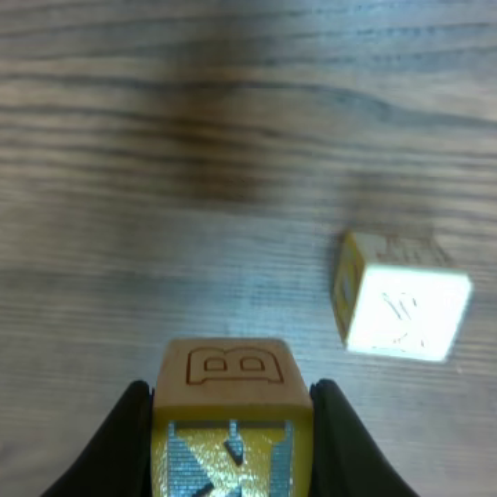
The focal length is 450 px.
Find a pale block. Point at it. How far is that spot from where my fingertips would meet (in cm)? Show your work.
Where the fingertips would meet: at (220, 408), depth ~ 9.5 cm
Pale block: at (403, 290), depth ~ 12.6 cm
Ahead = object depth - fingertip depth = 12.6 - 9.5 = 3.1 cm
Right of the fingertips ~ 5.1 cm
Down from the fingertips ~ -2.2 cm
Total distance = sqrt(ahead**2 + right**2 + down**2) = sqrt(3.1**2 + 5.1**2 + (-2.2)**2) = 6.4 cm
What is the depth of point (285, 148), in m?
0.143
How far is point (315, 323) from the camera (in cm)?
16.8
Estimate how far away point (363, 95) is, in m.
0.135
